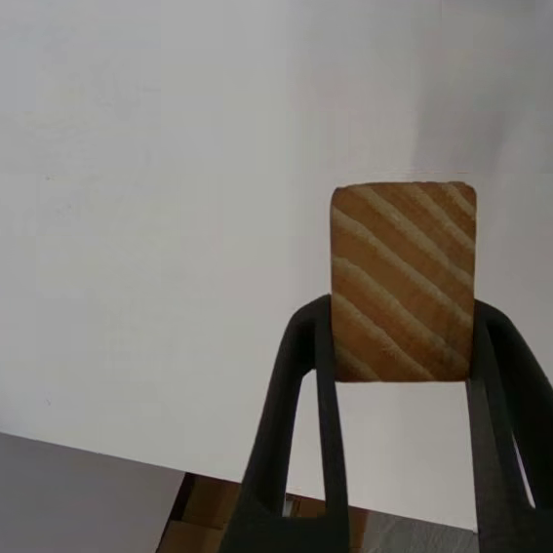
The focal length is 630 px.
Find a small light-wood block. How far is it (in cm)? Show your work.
Position in the image: (402, 280)
Endpoints: (403, 182), (403, 381)
Size in pixels = 381 − 182 = 199 px
Actual size ≈ 3.5 cm
Distance = focal length × actual size / size in pixels = 630 × 3.5 / 199 = 11.1 cm
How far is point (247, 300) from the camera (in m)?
0.256
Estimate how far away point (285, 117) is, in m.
0.188
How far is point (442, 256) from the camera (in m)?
0.107
